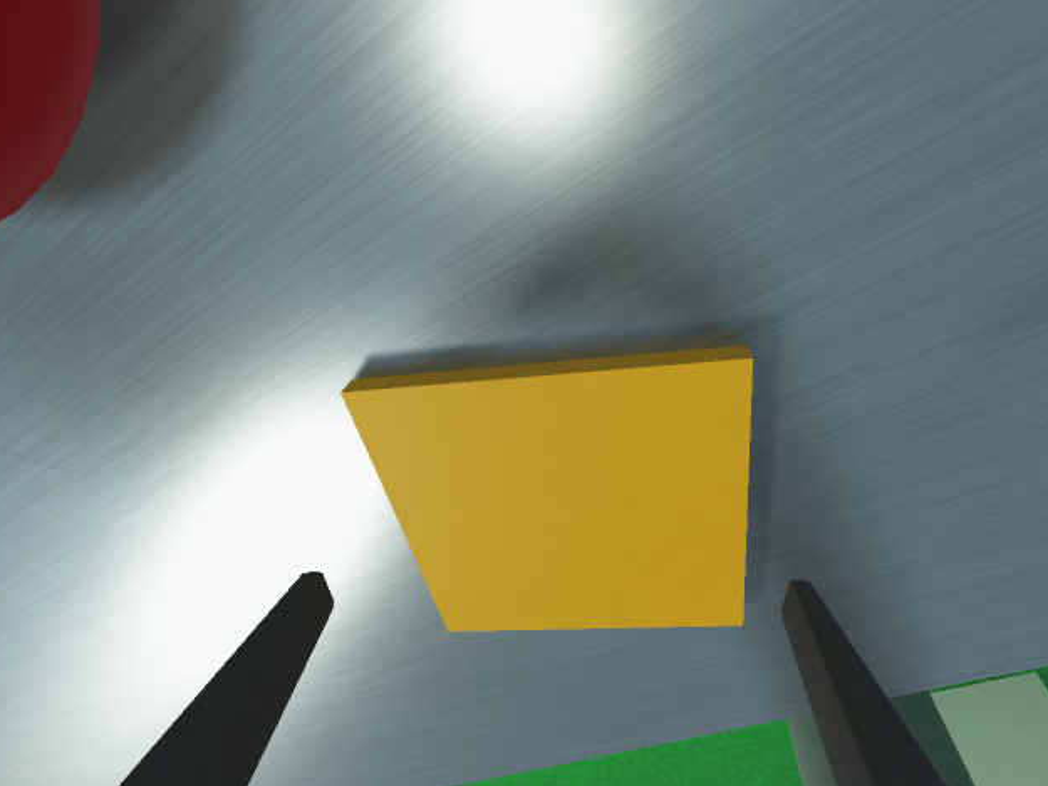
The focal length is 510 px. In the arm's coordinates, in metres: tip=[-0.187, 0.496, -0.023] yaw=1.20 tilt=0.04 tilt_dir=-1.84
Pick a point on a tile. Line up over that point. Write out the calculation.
Tile: pixel (570, 488)
Where the gripper would land: (567, 486)
Offset right in the image ≈ 0.001 m
Offset up in the image ≈ -0.001 m
Image right, in the arm's axes = (cos(yaw), sin(yaw)) = (cos(1.20), sin(1.20)) = (0.362, 0.932)
Image up, in the arm's axes = (-sin(yaw), cos(yaw)) = (-0.932, 0.362)
Move = offset right × image right + offset up × image up = 0.001 × (0.362, 0.932) + (-0.001) × (-0.932, 0.362) = (0.001, 0.001) m
Goal = tip + move = (-0.187, 0.496) + (0.001, 0.001) = (-0.186, 0.497) m
Distance to move = √(0.001² + 0.001²) = 0.001 m
Lined up before the move (within 0.02 m)? 0.001 < 0.02, so yes
